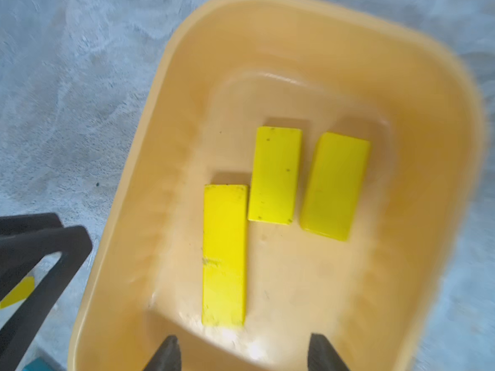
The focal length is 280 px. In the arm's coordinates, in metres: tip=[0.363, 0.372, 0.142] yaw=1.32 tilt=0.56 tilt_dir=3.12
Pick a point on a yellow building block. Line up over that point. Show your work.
Yellow building block: pixel (224, 198)
Spot straight below the gripper: (270, 270)
Offset right in the picture: about -0.031 m
Offset up in the picture: about 0.048 m
Picture right, in the arm's axes = (cos(yaw), sin(yaw)) = (cos(1.32), sin(1.32)) = (0.248, 0.969)
Picture up, in the arm's axes = (-sin(yaw), cos(yaw)) = (-0.969, 0.248)
Move = offset right * picture right + offset up * picture up = -0.031 * (0.248, 0.969) + 0.048 * (-0.969, 0.248) = (-0.054, -0.018) m
Goal = tip + move = (0.363, 0.372) + (-0.054, -0.018) = (0.309, 0.354) m
Length of the move = sqrt((-0.054)^2 + (-0.018)^2) = 0.057 m
Lined up to begin with (within 0.02 m)? 0.057 >= 0.02, so no
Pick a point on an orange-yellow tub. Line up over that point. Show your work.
Orange-yellow tub: pixel (276, 58)
Spot straight below the gripper: (270, 270)
Offset right in the picture: about 0.006 m
Offset up in the picture: about 0.134 m
Picture right, in the arm's axes = (cos(yaw), sin(yaw)) = (cos(1.32), sin(1.32)) = (0.248, 0.969)
Picture up, in the arm's axes = (-sin(yaw), cos(yaw)) = (-0.969, 0.248)
Move = offset right * picture right + offset up * picture up = 0.006 * (0.248, 0.969) + 0.134 * (-0.969, 0.248) = (-0.128, 0.039) m
Goal = tip + move = (0.363, 0.372) + (-0.128, 0.039) = (0.235, 0.411) m
Length of the move = sqrt((-0.128)^2 + 0.039^2) = 0.134 m
Lined up to begin with (within 0.02 m)? 0.134 >= 0.02, so no
